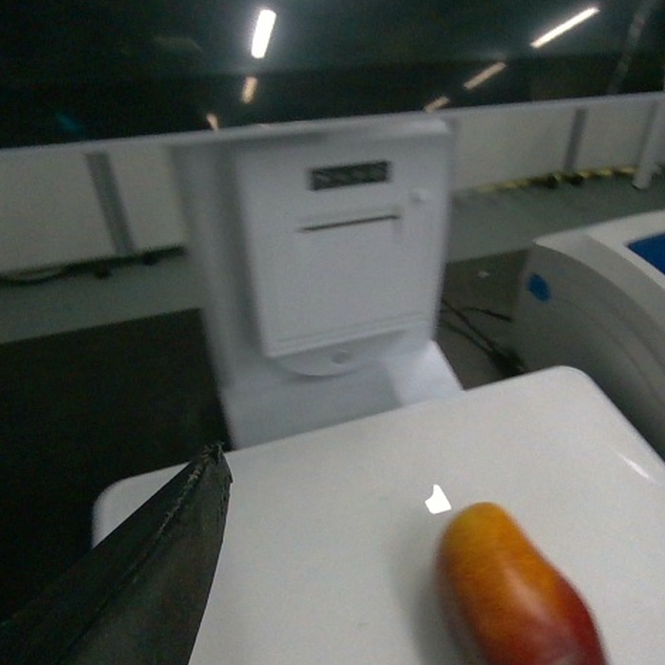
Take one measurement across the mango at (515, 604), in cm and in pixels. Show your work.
True size ≈ 5.3 cm
Endpoints: (469, 638), (560, 572)
Size in the image = √((560 - 469)² + (638 - 572)²) = 112 px
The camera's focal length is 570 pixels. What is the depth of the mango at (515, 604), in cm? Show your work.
Depth = focal length · true size / size in the image = 570 · 5.3 / 112 = 27.0 cm
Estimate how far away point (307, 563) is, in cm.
31.4
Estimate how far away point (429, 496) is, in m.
0.353
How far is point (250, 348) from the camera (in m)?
0.397
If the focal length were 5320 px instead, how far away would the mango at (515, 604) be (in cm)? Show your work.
Depth = focal length · true size / size in the image = 5320 · 5.3 / 112 = 251.8 cm
